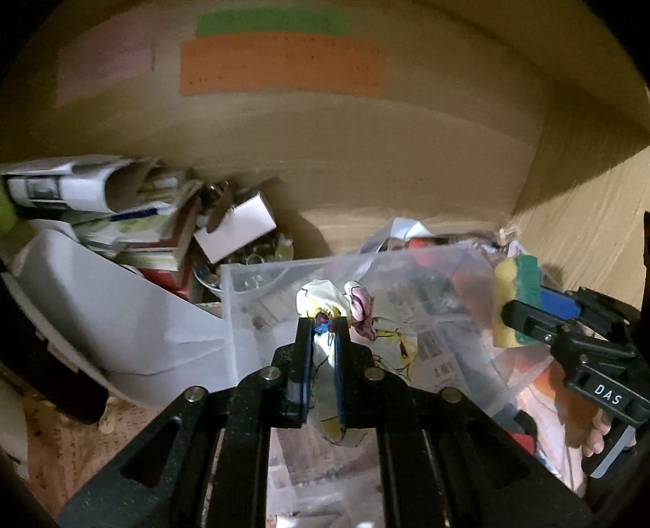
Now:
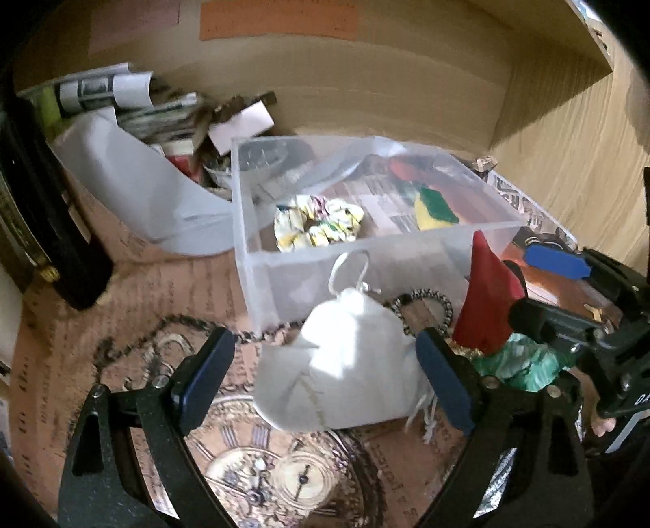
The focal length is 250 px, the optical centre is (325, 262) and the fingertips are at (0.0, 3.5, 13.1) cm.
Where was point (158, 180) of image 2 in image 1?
[141, 307]
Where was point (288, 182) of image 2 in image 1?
[294, 298]
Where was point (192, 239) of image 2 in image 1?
[185, 378]
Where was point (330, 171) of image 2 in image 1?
[344, 272]
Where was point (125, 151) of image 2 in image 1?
[95, 275]
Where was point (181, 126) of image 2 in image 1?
[156, 245]
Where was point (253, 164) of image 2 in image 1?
[252, 282]
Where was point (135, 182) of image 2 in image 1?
[114, 312]
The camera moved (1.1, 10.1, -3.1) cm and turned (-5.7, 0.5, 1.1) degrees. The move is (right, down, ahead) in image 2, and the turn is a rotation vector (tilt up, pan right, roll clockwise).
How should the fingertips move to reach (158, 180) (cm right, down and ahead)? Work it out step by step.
Match in image 1: (141, 307)
Lens distortion: too large to triangulate
Depth ≈ 18.9 cm
Right of the camera ≈ -15.8 cm
Down from the camera ≈ -7.8 cm
Offset = (right, down, depth) − fingertips = (-15.8, -7.8, 18.9) − (0.0, 3.5, 13.1) = (-15.8, -11.3, 5.8) cm
Is that point where the fingertips would close? no
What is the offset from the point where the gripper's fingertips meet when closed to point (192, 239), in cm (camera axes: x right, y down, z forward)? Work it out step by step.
Match in image 1: (185, 378)
Lens distortion: too large to triangulate
Depth ≈ 20.7 cm
Right of the camera ≈ -12.2 cm
Down from the camera ≈ -2.1 cm
Offset = (right, down, depth) − fingertips = (-12.2, -2.1, 20.7) − (0.0, 3.5, 13.1) = (-12.2, -5.6, 7.6) cm
Is that point where the fingertips would close? no
